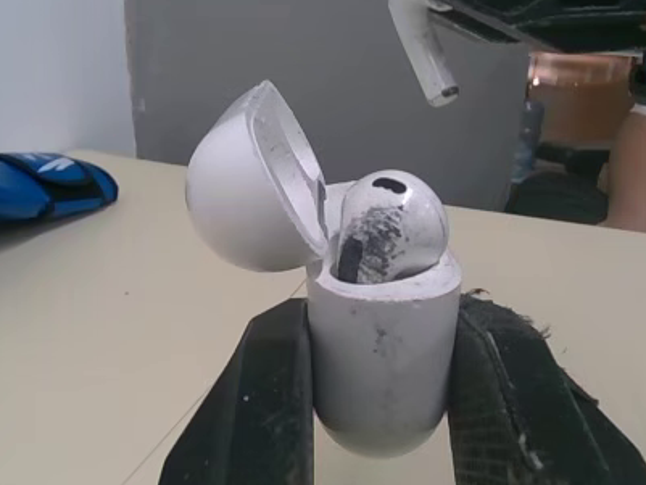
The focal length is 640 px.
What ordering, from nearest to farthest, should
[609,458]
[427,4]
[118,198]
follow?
1. [609,458]
2. [427,4]
3. [118,198]

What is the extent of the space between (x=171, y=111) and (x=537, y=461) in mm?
811

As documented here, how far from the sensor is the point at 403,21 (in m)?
0.111

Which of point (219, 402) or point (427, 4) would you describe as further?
point (427, 4)

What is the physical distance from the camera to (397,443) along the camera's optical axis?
3.38 inches

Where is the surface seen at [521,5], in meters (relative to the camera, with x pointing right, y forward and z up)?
(0.030, 0.095, 0.036)

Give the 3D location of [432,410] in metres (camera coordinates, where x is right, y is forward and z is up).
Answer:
(0.015, 0.085, -0.022)

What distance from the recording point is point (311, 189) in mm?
85

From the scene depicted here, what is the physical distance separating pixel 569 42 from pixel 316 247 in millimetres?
55

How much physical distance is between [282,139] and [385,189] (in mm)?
16

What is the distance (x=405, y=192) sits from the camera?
0.080 m

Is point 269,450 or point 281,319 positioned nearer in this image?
point 269,450

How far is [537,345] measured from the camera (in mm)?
76

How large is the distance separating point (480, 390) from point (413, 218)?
22 mm

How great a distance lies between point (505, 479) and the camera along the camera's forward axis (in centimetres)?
6.4

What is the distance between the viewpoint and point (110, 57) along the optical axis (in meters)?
0.778

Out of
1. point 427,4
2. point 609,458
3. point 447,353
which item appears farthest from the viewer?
point 427,4

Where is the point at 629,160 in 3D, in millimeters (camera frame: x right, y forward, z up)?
(434, 897, 117)

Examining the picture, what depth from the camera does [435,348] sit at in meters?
0.080

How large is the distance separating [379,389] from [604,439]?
0.028 m

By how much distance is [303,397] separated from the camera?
0.069 metres

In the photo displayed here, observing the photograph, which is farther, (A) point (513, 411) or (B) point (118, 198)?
(B) point (118, 198)

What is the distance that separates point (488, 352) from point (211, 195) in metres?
0.038
